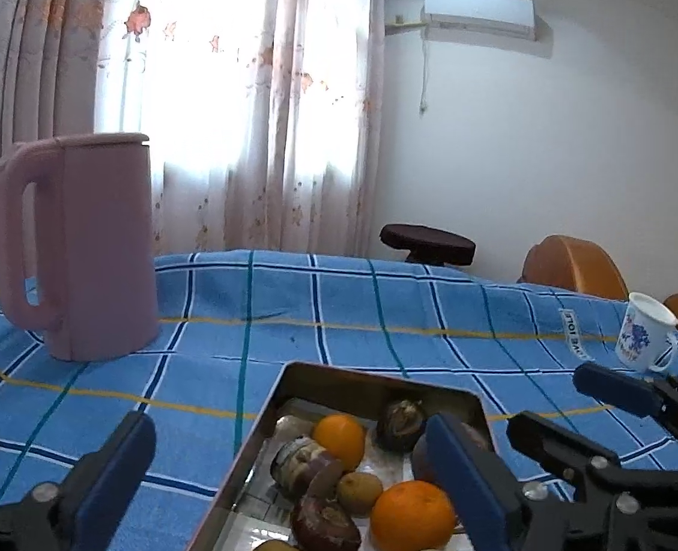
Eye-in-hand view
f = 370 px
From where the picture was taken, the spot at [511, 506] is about 0.065 m away.
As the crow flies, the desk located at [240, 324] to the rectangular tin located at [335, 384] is 0.172 m.
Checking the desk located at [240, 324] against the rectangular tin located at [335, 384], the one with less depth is the rectangular tin.
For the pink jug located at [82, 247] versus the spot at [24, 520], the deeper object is the pink jug located at [82, 247].
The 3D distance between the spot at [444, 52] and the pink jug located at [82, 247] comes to 2.772 m.
